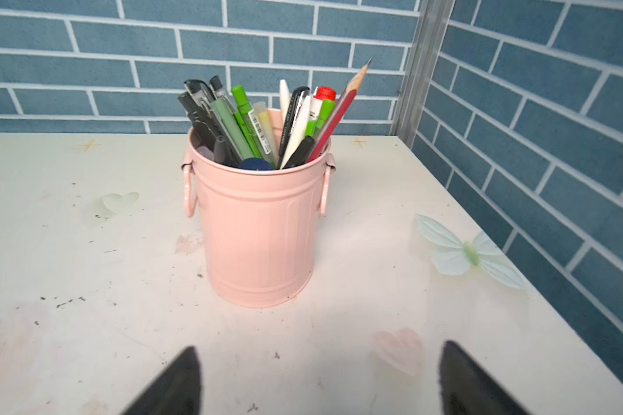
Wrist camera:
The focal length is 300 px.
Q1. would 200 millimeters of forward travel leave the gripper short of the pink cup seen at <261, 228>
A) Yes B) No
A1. B) No

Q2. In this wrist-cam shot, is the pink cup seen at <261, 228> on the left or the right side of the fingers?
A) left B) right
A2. A) left

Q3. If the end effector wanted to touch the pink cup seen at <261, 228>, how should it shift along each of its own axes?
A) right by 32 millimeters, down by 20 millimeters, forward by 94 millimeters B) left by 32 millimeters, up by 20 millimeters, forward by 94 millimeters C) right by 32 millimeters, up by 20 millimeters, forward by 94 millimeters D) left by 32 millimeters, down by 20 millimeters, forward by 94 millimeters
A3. D) left by 32 millimeters, down by 20 millimeters, forward by 94 millimeters

